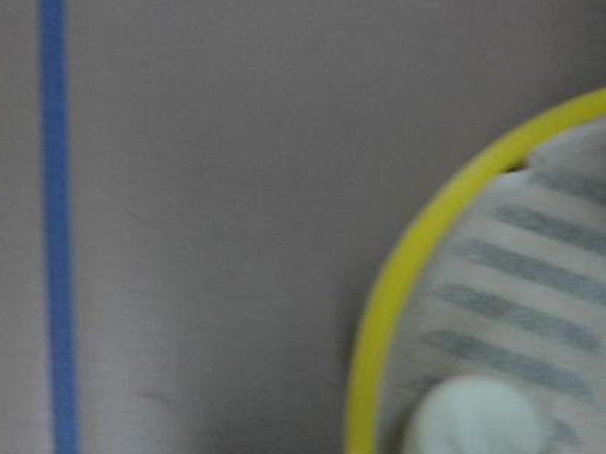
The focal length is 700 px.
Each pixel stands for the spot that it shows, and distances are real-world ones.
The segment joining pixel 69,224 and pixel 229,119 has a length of 7.2 cm.
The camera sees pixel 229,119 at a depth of 26.6 cm.
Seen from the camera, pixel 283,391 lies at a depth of 25.7 cm.
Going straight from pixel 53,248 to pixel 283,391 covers 10.2 cm.
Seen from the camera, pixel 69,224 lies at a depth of 27.0 cm.
